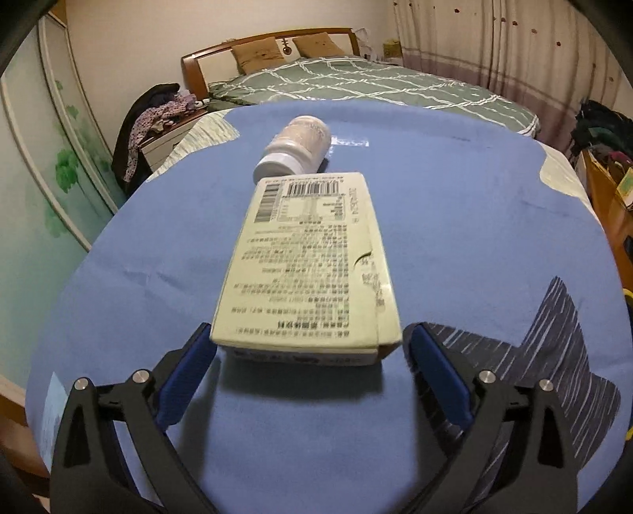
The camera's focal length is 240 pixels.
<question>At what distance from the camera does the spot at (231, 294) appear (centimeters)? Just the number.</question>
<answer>10</answer>
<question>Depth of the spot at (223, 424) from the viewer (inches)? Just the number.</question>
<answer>4</answer>
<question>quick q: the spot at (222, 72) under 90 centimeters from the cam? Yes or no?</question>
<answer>No.</answer>
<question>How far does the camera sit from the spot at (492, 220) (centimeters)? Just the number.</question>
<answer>15</answer>
